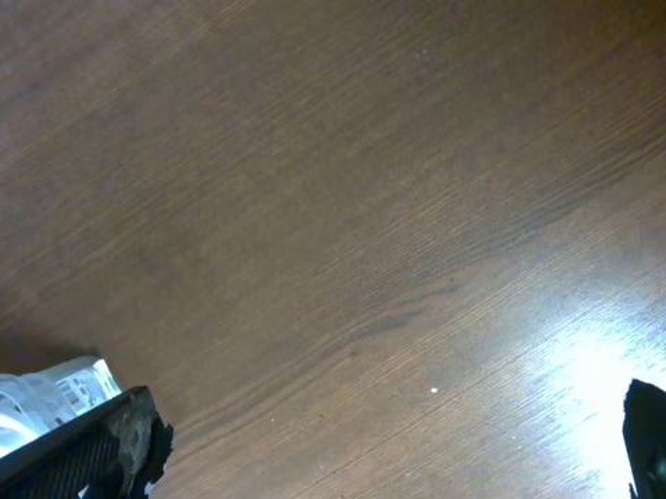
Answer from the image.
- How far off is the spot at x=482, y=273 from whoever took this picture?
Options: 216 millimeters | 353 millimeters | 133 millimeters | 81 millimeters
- 353 millimeters
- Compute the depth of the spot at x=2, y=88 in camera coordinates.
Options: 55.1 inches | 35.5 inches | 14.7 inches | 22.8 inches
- 14.7 inches
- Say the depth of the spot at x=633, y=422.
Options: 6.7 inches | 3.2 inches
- 3.2 inches
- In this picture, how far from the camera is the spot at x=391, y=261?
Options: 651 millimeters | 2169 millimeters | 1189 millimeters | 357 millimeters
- 357 millimeters
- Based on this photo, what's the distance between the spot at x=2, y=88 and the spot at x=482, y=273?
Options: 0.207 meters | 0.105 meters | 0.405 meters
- 0.405 meters
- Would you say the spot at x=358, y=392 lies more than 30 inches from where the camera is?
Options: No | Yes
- No
